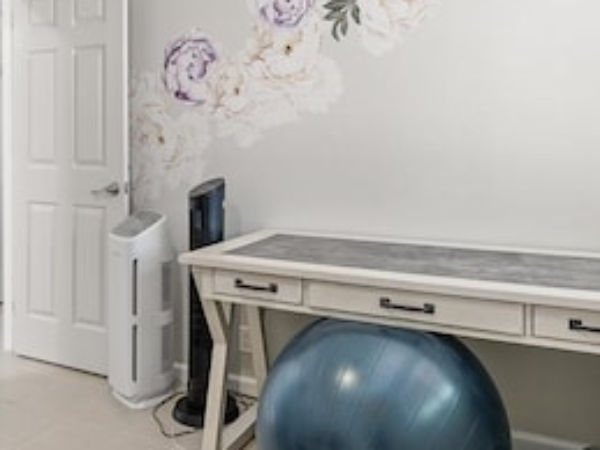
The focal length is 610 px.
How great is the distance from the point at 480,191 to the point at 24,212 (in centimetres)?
226

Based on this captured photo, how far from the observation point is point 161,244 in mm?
2775

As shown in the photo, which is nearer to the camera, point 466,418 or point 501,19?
point 466,418

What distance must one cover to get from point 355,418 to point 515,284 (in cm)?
60

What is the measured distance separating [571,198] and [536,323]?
675mm

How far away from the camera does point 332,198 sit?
2.59 m

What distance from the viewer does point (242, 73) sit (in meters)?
2.66

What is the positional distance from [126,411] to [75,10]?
1.89 meters

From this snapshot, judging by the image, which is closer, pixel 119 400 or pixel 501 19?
pixel 501 19

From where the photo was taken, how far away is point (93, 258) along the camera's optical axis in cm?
296

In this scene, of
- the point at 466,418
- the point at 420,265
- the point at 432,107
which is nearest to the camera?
the point at 466,418

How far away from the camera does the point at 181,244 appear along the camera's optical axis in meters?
2.93

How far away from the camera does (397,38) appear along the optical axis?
2379 millimetres

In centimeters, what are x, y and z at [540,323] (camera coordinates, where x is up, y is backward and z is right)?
(-25, -175, 63)

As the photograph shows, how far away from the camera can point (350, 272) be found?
1919 mm

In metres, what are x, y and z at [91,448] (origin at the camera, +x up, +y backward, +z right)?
(-0.84, -2.38, -0.81)

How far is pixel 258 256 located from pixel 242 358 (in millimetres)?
879

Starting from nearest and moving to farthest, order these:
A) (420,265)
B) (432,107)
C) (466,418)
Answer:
1. (466,418)
2. (420,265)
3. (432,107)

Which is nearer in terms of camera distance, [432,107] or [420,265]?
[420,265]

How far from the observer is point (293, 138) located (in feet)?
8.60

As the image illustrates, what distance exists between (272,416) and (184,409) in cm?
109

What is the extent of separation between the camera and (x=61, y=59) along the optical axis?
9.44 feet

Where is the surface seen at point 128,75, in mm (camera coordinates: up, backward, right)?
(726, -2801, -833)
